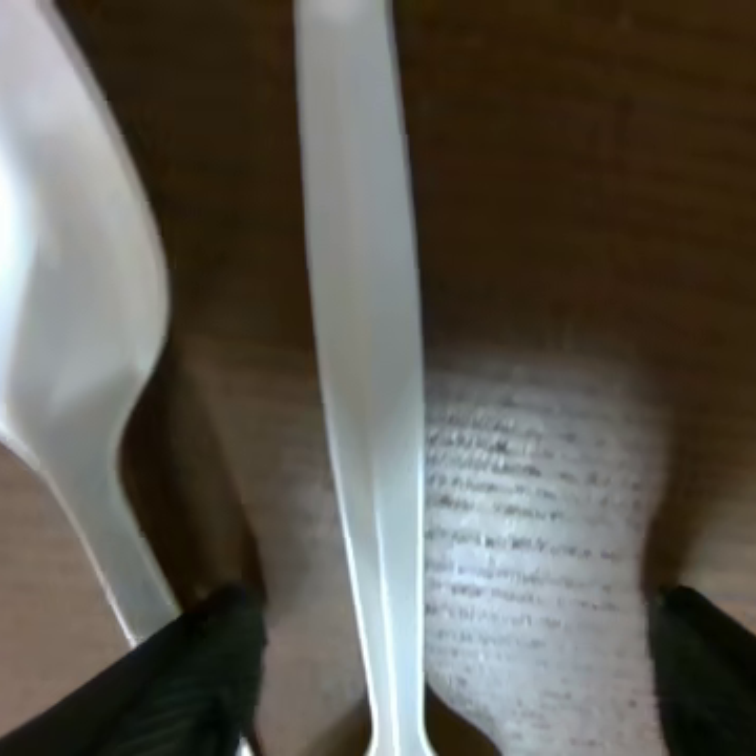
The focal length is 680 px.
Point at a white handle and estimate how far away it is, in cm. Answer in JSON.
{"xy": [355, 179], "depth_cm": 6.9}
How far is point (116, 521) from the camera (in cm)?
8.7
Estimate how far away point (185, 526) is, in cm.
9.1
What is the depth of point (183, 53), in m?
0.064
